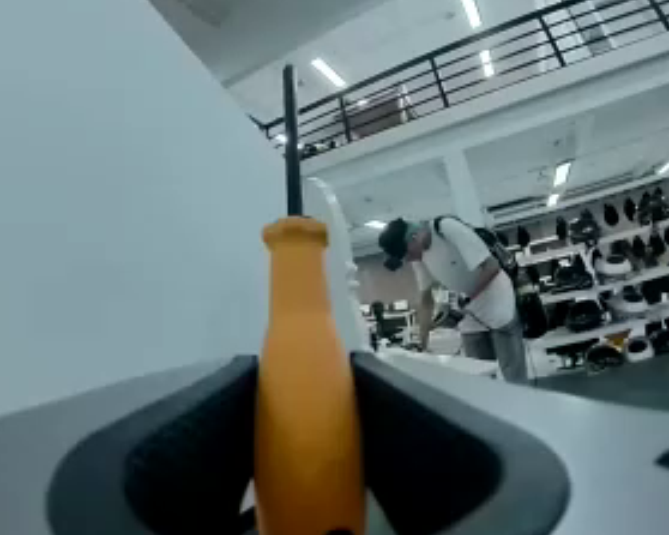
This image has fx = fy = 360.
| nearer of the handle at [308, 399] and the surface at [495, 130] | handle at [308, 399] |
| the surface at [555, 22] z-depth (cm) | 341 |
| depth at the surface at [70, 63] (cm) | 107 |
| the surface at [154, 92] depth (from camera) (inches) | 59 |
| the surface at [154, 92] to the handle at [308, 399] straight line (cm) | 187 |
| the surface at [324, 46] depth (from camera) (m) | 5.23 |
